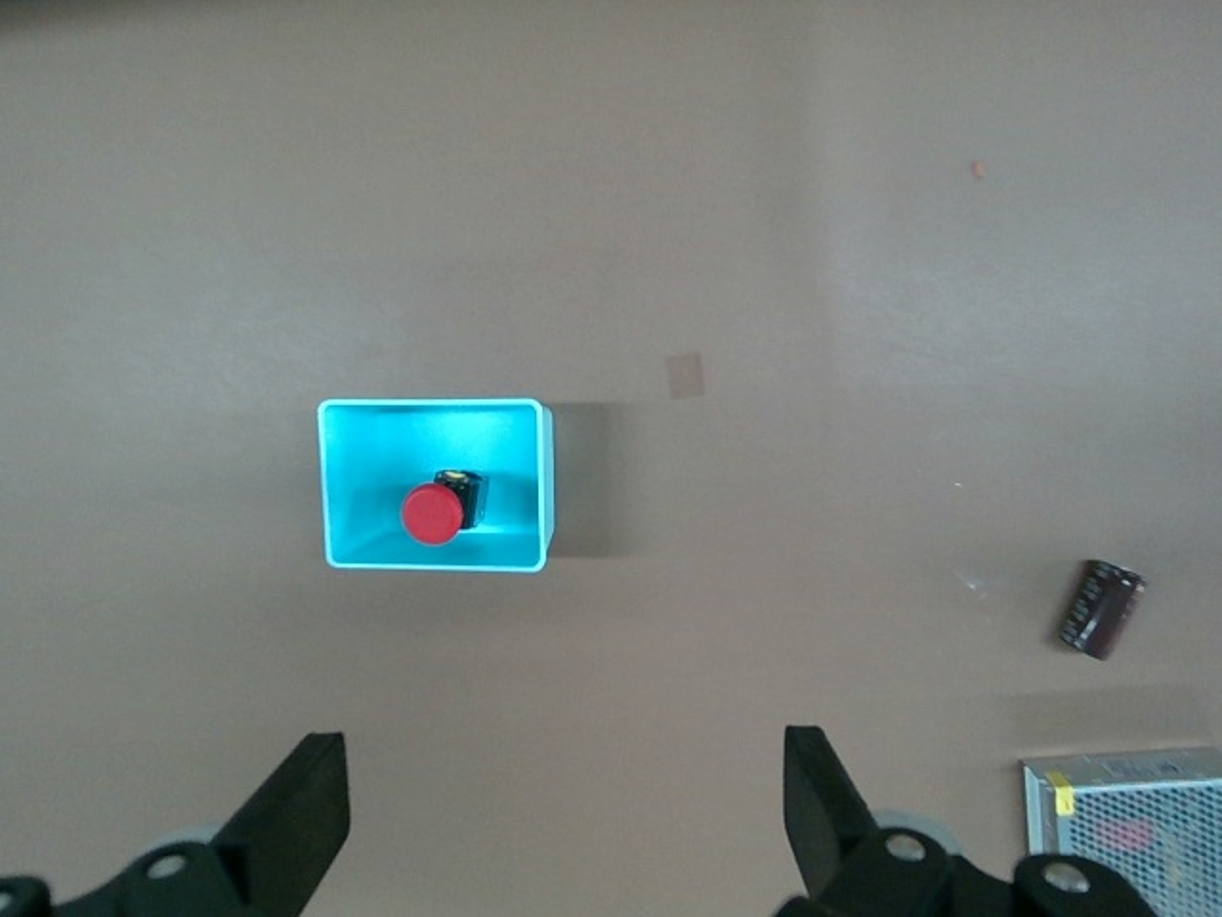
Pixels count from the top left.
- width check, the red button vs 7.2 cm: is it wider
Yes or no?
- no
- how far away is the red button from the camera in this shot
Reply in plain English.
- The red button sits about 45.6 cm away.
